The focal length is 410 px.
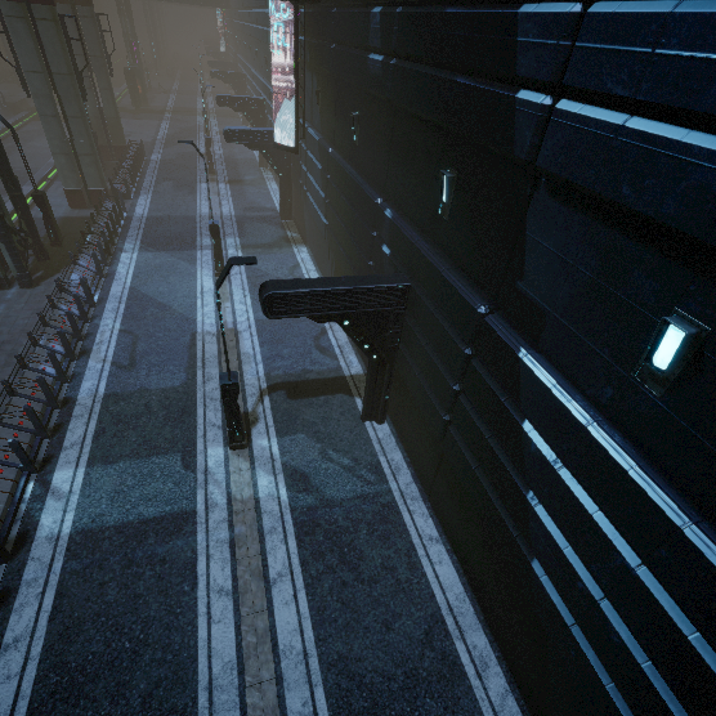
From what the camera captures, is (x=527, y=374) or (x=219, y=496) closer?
(x=527, y=374)

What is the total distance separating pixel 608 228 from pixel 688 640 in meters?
4.70

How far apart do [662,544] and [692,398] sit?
1660 millimetres

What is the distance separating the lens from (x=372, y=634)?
8.30 metres

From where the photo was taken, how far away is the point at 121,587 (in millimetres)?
8617

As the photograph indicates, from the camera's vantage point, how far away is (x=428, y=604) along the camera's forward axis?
29.1 ft

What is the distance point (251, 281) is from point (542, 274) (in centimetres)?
1591

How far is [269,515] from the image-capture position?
10250 millimetres

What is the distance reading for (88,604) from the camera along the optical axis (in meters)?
8.31

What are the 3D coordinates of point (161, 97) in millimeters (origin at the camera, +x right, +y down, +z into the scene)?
(-27208, -35996, 59291)

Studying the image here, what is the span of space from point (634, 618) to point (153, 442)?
1157cm

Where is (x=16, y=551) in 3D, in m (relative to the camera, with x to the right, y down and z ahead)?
(-7.63, 4.34, 9.03)

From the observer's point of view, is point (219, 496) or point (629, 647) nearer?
point (629, 647)

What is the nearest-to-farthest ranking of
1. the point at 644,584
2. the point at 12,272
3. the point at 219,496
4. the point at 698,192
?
the point at 698,192
the point at 644,584
the point at 219,496
the point at 12,272

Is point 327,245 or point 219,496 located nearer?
point 219,496

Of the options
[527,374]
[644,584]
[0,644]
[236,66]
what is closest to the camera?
[644,584]

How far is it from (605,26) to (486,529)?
8.06 meters

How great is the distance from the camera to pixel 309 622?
27.5 feet

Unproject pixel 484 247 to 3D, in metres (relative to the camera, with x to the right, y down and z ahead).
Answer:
(2.29, -1.97, 7.54)

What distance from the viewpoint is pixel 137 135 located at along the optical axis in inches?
1592

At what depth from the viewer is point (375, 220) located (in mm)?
12371

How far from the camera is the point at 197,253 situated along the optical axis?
71.3 feet

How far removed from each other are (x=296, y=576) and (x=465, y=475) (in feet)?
14.6
